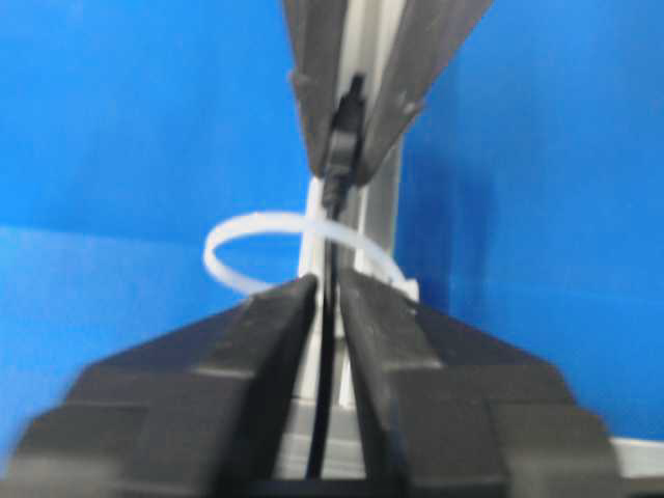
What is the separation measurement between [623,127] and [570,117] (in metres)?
0.021

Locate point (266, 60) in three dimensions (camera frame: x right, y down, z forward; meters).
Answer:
(-0.026, -0.083, 0.284)

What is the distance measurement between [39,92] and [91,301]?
3.92 inches

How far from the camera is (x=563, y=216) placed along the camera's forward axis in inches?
9.86

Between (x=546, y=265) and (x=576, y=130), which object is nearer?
(x=546, y=265)

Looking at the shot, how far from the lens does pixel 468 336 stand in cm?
10.2

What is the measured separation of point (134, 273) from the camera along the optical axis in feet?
0.795

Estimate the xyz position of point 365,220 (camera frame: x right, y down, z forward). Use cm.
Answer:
(1.2, -1.3, 22.1)

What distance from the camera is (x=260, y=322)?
0.112 m

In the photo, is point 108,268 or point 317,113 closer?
point 317,113

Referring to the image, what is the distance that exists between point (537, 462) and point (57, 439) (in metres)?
0.048

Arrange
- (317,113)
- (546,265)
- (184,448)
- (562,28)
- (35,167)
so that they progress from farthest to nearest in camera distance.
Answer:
(562,28) > (35,167) > (546,265) > (317,113) > (184,448)

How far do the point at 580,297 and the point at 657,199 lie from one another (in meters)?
0.053

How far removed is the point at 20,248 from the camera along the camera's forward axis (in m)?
0.247

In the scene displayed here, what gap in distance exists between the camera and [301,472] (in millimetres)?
185

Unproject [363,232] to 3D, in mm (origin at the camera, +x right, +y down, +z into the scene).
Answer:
(12, -8, 219)

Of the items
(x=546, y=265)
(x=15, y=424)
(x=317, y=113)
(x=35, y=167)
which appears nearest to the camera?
(x=317, y=113)

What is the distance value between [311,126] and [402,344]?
6.8 cm

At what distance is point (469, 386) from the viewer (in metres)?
0.080

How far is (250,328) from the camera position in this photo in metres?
0.107

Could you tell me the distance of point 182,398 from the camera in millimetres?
75

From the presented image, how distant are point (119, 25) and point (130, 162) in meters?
0.072

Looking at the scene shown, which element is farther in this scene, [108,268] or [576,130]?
[576,130]
